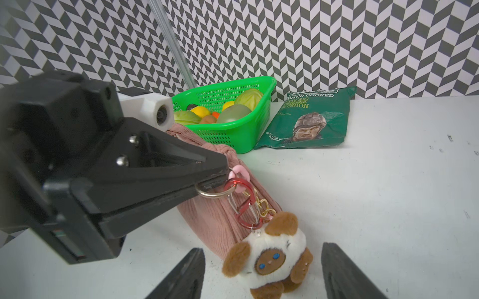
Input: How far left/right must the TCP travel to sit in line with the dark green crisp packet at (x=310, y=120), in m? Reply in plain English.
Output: Estimate: 0.125 metres right.
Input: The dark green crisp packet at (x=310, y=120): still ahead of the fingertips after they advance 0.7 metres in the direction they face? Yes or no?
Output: no
